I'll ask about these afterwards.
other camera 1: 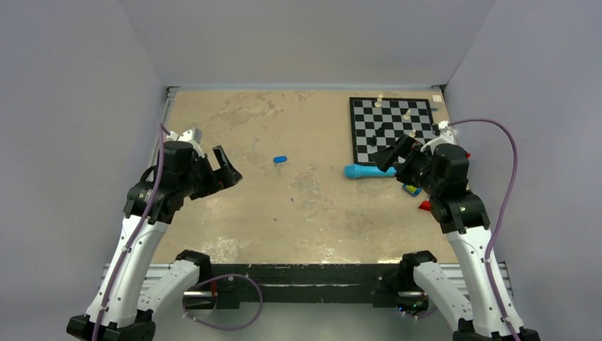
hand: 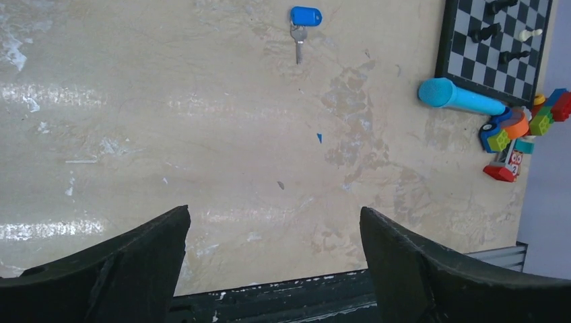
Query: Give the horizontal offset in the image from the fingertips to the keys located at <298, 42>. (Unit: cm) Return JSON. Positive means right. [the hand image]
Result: {"right_cm": 2.0}
